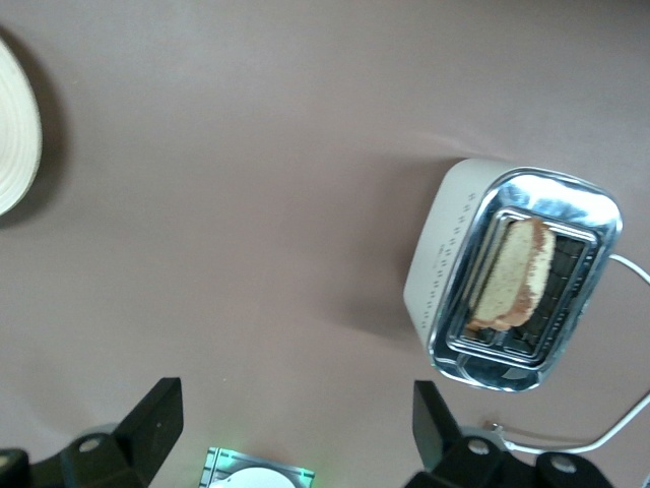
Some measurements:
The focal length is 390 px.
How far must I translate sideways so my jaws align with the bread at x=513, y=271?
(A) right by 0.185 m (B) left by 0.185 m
(A)
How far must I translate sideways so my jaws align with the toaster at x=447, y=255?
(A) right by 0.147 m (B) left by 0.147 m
(A)
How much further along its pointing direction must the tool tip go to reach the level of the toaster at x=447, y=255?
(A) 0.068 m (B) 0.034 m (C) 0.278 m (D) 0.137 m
(C)
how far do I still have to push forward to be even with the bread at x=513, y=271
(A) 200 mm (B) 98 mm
(A)
